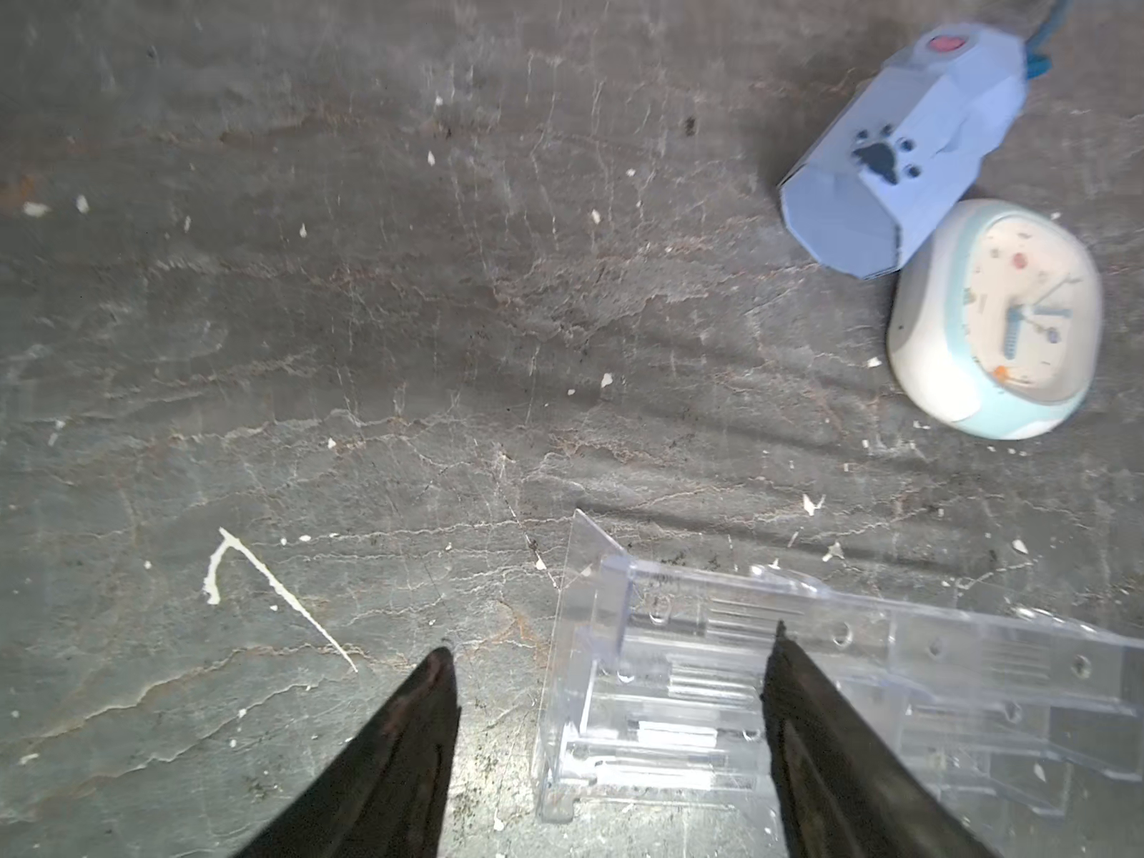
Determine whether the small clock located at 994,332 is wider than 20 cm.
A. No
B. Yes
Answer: A.
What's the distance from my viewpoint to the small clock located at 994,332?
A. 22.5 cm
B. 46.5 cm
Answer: A.
